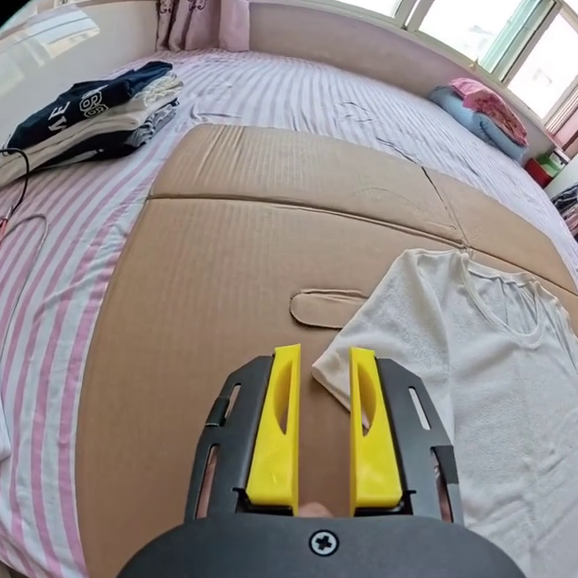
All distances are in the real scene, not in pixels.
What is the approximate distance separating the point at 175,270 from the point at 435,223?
1.686ft

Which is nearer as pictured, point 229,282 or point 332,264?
point 229,282

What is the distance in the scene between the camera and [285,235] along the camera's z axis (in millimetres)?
385

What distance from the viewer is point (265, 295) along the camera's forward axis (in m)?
0.32

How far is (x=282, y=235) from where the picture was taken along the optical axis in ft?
1.26

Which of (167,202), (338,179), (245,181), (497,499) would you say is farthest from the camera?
(338,179)

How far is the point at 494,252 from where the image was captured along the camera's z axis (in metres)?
0.51

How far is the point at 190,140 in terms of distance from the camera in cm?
52.3

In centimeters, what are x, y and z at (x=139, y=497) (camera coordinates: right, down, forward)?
(-16.1, 19.4, 16.6)

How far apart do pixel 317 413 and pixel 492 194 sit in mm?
1166

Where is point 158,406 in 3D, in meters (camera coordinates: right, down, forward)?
(-0.141, 0.115, 0.225)

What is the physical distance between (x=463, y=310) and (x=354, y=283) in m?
0.21

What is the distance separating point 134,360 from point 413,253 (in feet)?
1.42

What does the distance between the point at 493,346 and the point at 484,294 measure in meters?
0.12

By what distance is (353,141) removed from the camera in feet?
2.37

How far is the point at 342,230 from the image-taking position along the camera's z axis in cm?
41.3

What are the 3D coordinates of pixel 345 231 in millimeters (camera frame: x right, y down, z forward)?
(92, -98, 414)

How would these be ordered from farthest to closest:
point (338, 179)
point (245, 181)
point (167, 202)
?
1. point (338, 179)
2. point (245, 181)
3. point (167, 202)

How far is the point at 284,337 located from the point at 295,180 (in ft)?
1.07

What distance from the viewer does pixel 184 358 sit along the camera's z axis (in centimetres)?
25.9

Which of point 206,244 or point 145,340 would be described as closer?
point 145,340

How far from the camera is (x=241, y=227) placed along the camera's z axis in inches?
15.02

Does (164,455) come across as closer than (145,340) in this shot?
Yes
